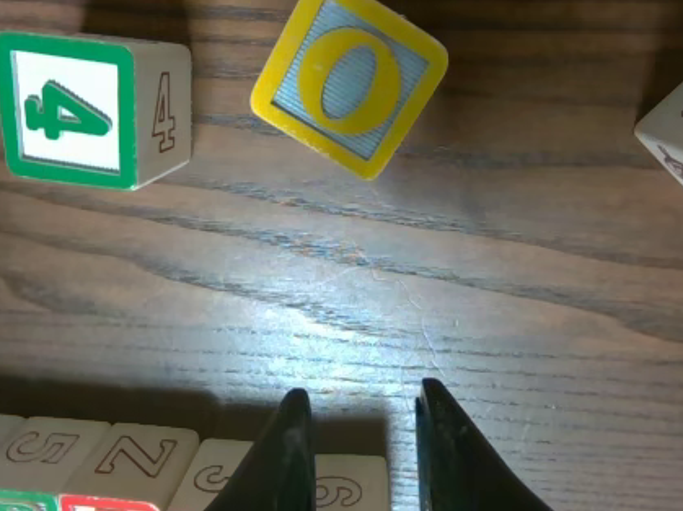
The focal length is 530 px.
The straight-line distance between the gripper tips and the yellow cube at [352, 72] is 6.6 cm.
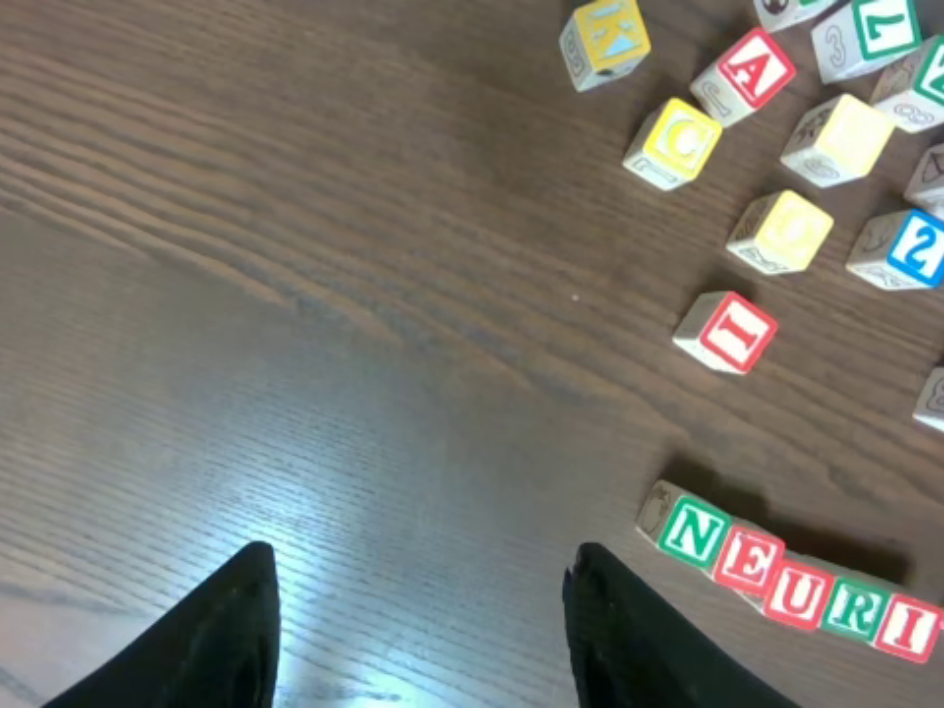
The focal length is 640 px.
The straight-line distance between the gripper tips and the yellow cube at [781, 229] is 29.0 cm.
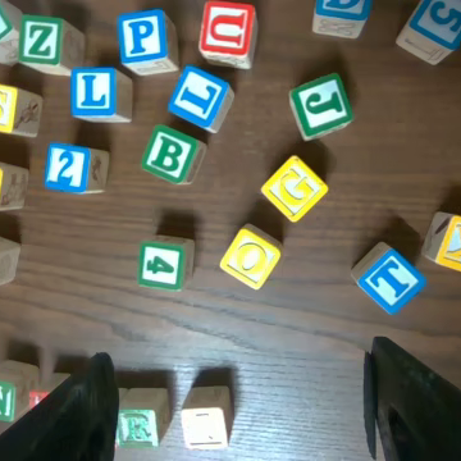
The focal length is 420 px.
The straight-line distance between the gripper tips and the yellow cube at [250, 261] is 16.7 cm.
